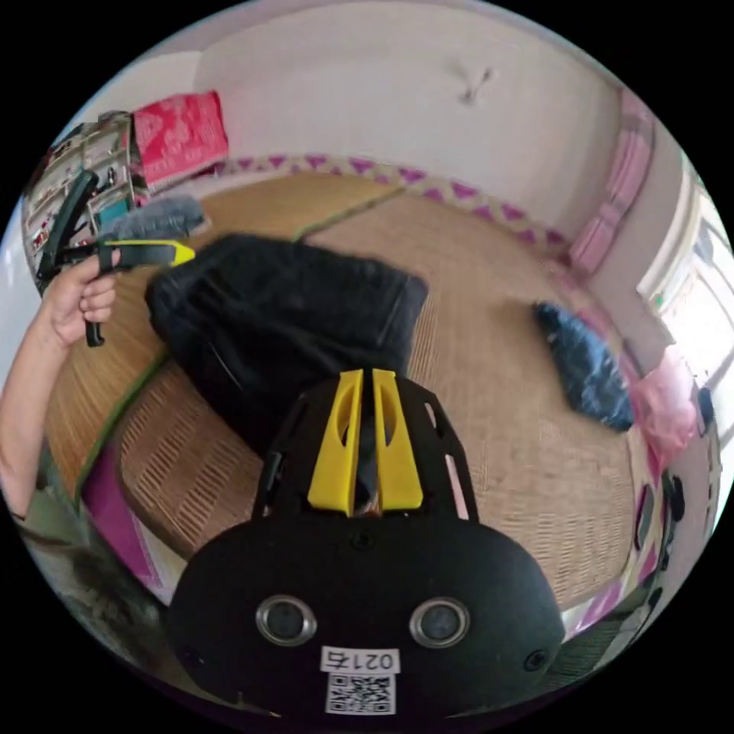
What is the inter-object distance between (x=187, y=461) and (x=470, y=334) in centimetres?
60.3

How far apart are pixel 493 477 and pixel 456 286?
0.543 meters

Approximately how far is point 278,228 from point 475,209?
6.227 feet

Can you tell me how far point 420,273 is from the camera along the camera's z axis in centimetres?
60.7

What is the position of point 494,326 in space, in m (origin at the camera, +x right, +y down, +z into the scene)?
(0.336, -0.140, 0.521)

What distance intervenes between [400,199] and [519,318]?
4.236ft

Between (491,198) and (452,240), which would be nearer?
(452,240)

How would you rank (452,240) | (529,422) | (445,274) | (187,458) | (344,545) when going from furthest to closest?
1. (452,240)
2. (445,274)
3. (529,422)
4. (187,458)
5. (344,545)

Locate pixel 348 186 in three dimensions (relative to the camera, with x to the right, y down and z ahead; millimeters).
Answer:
(-162, -1428, 1253)

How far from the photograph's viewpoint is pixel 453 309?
1.713 ft

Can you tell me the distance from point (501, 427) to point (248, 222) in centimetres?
106.3

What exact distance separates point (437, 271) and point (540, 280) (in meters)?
0.723

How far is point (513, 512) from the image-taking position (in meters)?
0.271

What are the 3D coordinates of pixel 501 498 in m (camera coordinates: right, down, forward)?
(0.214, 0.195, 0.282)

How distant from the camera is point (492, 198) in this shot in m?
1.406

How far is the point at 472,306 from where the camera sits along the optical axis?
55.2 centimetres

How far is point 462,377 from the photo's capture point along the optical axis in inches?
15.61

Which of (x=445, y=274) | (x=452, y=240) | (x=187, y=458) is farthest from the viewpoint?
(x=452, y=240)

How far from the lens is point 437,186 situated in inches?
58.96

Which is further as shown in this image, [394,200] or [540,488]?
[394,200]

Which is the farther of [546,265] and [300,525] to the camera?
[546,265]

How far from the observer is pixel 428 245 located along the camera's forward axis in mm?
770

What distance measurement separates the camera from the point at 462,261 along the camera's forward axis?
744mm
